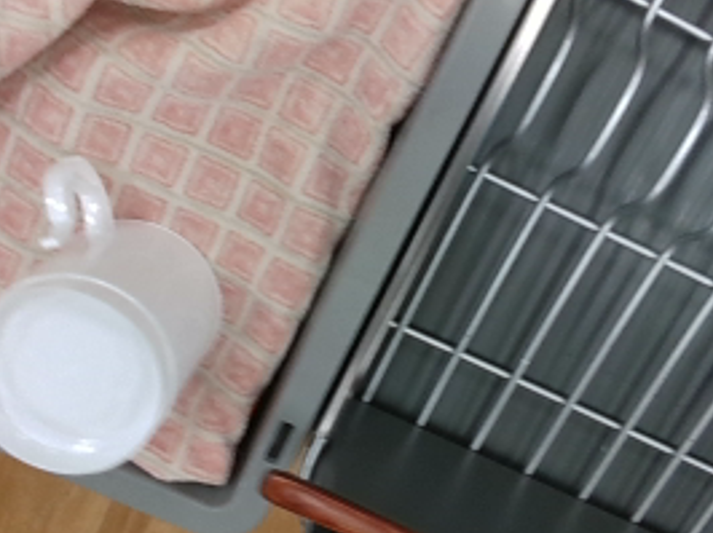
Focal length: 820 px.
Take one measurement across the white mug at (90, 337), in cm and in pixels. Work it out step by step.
Actual size: about 10.2 cm
Edges: (31, 461), (146, 223)
Size in pixels = sqrt((146 - 31)^2 + (461 - 223)^2) = 264 px
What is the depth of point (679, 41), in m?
0.365
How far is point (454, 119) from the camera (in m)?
0.291
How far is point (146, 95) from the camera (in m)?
0.309
